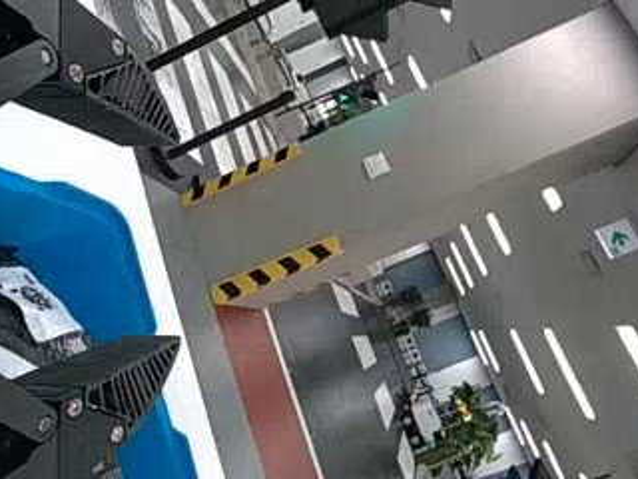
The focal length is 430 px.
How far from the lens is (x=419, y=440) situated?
8.340m

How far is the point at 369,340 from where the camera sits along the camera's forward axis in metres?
8.699

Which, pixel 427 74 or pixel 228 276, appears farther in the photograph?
pixel 427 74

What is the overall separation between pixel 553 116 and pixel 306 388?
2.687 m

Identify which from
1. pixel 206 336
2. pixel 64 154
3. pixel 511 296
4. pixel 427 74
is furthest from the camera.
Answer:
pixel 511 296

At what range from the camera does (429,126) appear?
2.410 meters

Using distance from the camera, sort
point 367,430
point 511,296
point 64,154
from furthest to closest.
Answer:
point 511,296 → point 367,430 → point 64,154

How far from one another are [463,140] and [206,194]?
60.42 inches

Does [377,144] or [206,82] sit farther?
[206,82]

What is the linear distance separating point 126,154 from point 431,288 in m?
10.011

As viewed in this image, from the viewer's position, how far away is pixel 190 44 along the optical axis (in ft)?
6.434

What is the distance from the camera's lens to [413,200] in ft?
7.671

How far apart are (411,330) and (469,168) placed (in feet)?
29.699

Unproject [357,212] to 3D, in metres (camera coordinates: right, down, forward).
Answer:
(0.216, -0.150, 2.401)

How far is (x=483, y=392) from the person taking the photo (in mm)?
10312

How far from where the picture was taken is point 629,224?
2.897m

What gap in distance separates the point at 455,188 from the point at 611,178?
1511 millimetres

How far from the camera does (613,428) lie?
5.068 m

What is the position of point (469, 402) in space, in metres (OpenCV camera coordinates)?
(3.397, 3.669, 9.675)

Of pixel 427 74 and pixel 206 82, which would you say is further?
pixel 427 74

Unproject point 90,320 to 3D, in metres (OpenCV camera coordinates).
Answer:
(-0.189, 0.067, 0.361)

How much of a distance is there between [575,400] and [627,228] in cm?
421.7

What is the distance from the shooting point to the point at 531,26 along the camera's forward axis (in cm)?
318.6
